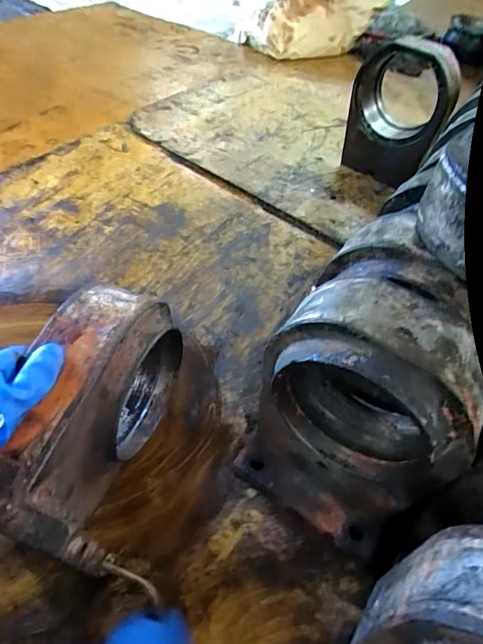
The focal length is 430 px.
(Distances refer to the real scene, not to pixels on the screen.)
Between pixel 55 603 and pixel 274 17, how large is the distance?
5.956 ft

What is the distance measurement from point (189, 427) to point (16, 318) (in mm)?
377

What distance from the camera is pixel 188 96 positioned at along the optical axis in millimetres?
1366

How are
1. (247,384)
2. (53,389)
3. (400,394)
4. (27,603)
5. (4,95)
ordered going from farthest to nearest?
1. (4,95)
2. (247,384)
3. (27,603)
4. (53,389)
5. (400,394)

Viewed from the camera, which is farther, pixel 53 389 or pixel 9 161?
pixel 9 161

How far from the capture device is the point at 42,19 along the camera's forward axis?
65.91 inches

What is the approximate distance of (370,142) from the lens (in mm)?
1105

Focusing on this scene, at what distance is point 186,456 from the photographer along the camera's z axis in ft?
2.04

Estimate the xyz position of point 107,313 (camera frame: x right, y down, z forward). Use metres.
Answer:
(-0.149, -0.009, 0.478)

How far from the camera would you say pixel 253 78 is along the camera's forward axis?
4.848 feet

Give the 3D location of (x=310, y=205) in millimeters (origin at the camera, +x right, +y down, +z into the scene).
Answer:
(166, -279, 1037)

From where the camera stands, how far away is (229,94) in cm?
138.3

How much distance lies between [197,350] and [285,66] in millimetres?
1326

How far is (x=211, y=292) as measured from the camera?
83.9 cm

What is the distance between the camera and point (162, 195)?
1043 millimetres

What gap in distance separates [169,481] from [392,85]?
1.57 metres

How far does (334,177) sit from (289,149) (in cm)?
16.9

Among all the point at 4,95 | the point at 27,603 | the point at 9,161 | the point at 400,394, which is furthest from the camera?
the point at 4,95

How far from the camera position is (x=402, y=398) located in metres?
0.37

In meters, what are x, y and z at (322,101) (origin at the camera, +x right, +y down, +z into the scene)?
(0.270, -0.732, 1.433)

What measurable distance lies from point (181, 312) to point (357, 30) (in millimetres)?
1510

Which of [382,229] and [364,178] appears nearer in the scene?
[382,229]

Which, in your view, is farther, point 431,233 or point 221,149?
point 221,149
